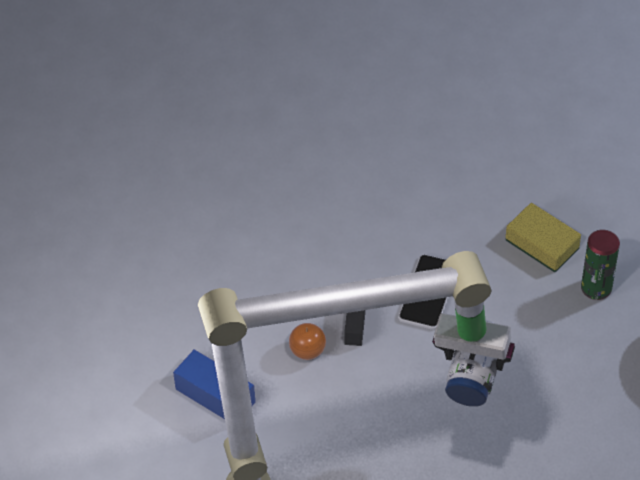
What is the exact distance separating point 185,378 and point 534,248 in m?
0.65

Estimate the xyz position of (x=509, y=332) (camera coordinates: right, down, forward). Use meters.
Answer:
(0.280, 0.137, 2.883)

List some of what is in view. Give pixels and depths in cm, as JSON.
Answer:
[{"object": "sponge", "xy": [543, 237], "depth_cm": 333.0}]

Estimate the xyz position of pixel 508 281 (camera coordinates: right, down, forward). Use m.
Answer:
(0.322, 0.071, 3.324)

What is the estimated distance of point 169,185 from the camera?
3.47 metres

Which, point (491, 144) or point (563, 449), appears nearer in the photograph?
point (563, 449)

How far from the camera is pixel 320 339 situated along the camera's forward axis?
3202 mm

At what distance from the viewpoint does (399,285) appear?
107.45 inches

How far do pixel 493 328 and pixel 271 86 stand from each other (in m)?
0.90

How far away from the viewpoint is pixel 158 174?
3483 mm

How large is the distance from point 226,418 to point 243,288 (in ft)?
1.58

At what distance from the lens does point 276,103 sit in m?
3.58

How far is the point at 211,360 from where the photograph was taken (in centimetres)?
317.2

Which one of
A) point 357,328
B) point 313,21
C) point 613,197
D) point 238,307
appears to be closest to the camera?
point 238,307

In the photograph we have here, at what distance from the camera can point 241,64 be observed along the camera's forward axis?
11.945ft

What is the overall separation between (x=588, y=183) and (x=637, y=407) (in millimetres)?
471

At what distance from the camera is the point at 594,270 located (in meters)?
3.23

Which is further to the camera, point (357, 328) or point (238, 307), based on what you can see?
point (357, 328)
